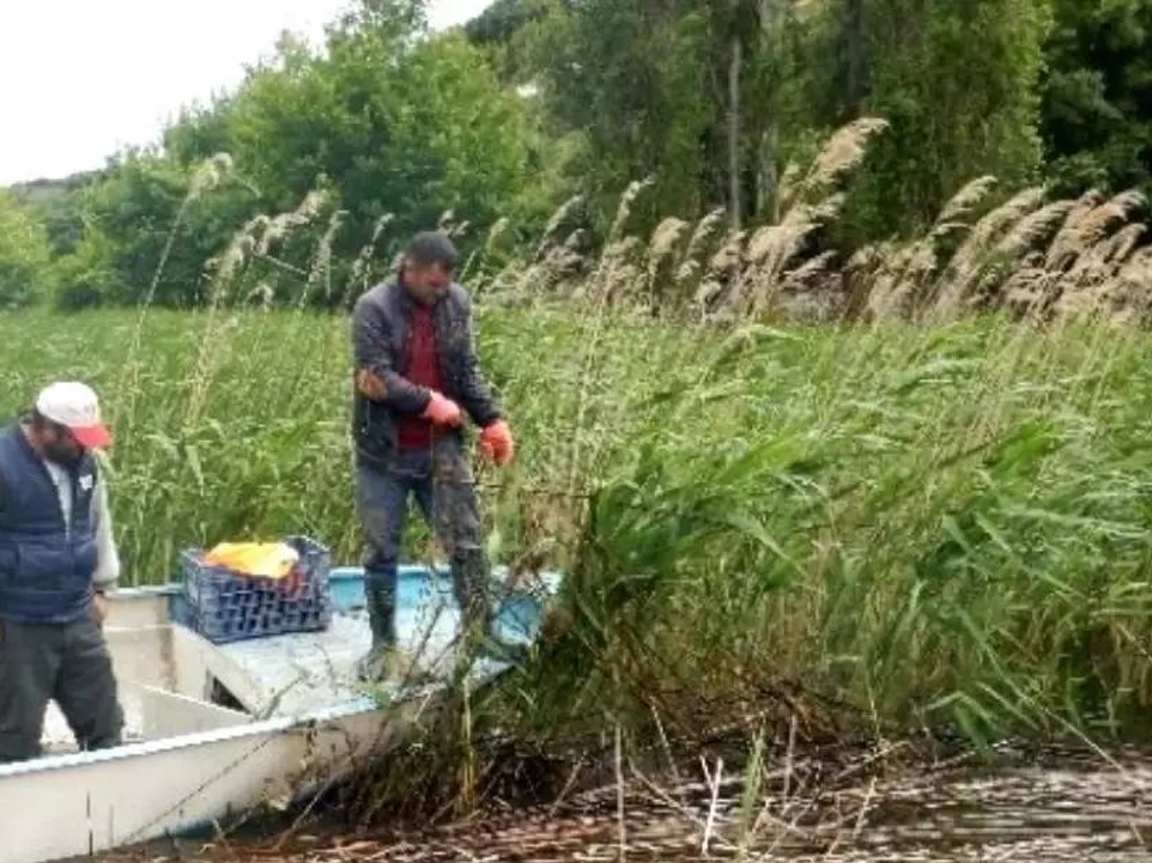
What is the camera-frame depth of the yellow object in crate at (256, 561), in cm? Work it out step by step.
Edges: (203, 560), (298, 560)
Actual size across the line of sight ~ 33.5 cm
Apparent size = 298 - 203 = 95 px
Focal length ~ 1950 px
Distance = focal length * actual size / apparent size = 1950 * 33.5 / 95 = 687.6 cm
